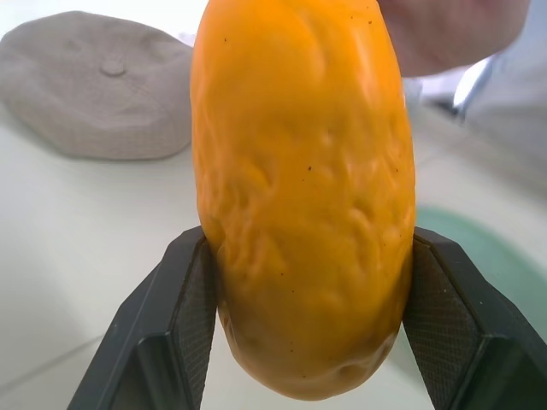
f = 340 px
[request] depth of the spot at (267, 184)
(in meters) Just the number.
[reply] 0.064
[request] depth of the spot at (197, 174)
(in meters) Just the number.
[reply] 0.078
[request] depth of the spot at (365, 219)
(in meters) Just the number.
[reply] 0.065
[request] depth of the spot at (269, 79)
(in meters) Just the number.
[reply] 0.061
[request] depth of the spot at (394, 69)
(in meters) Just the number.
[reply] 0.068
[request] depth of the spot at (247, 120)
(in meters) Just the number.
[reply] 0.064
